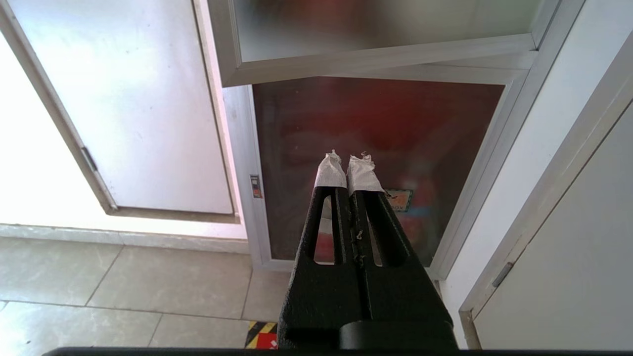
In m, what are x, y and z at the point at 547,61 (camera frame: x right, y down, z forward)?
(0.427, -0.220, 0.583)

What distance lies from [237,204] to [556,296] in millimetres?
976

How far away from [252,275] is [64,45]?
0.952 meters

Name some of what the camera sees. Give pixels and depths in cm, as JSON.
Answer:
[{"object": "door", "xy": [376, 29], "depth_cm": 47.6}]

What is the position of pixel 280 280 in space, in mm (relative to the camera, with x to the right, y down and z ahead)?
(-145, 395, 1247)

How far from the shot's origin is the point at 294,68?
0.475m

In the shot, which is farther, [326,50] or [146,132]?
[146,132]

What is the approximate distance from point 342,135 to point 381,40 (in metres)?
0.287

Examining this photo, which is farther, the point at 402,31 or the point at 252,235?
the point at 252,235

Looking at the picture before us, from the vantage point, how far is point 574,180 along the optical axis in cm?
53.4

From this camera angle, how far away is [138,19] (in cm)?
81.2

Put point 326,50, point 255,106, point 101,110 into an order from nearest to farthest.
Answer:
1. point 326,50
2. point 255,106
3. point 101,110

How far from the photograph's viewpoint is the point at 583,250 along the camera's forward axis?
50.2 centimetres

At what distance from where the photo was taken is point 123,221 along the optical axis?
50.53 inches

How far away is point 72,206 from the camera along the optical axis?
4.085ft

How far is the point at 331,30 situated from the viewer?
1.495 ft

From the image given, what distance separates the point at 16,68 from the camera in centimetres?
89.1

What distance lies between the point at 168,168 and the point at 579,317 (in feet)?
3.805
